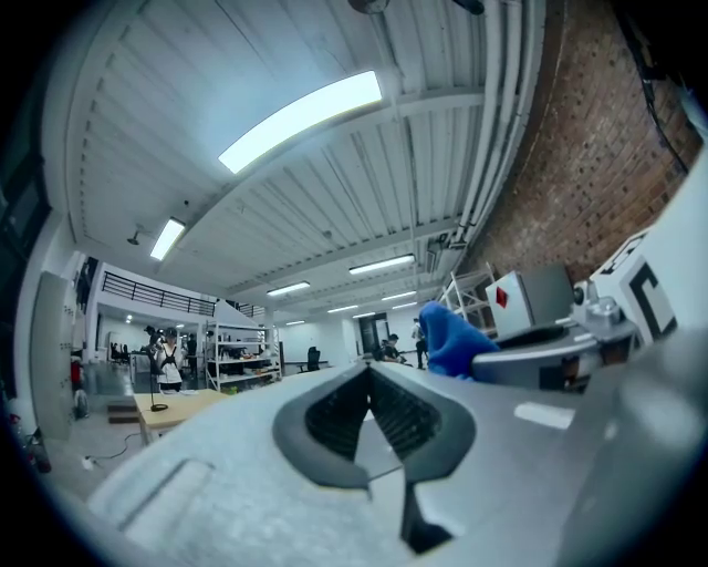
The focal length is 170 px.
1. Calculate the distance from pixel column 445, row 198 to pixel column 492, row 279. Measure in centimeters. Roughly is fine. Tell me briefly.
The vector from pixel column 445, row 198 to pixel column 492, row 279 has a length of 133cm.
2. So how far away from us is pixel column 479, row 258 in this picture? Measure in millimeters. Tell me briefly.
The depth of pixel column 479, row 258 is 2510mm.
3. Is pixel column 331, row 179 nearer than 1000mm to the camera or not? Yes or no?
no
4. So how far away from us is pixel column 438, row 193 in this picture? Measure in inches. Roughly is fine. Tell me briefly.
Seen from the camera, pixel column 438, row 193 lies at a depth of 75in.
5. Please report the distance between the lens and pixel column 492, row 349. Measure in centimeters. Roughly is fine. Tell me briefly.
Pixel column 492, row 349 appears at a camera distance of 12cm.
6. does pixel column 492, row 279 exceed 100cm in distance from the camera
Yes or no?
yes
